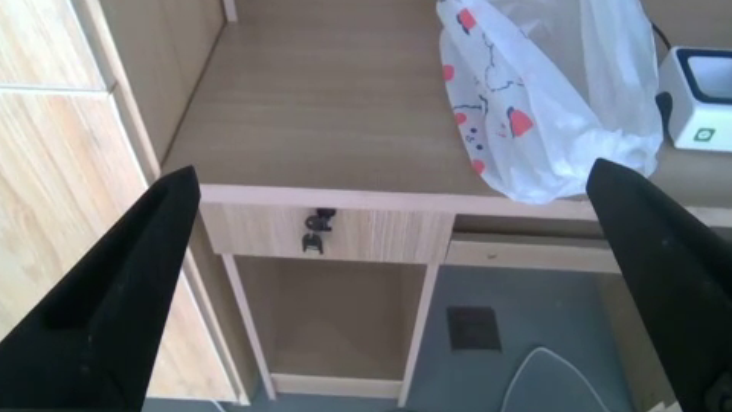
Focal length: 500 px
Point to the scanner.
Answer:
x=720, y=98
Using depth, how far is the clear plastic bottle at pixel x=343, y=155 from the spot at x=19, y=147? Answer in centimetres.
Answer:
I don't see any clear plastic bottle in this image.
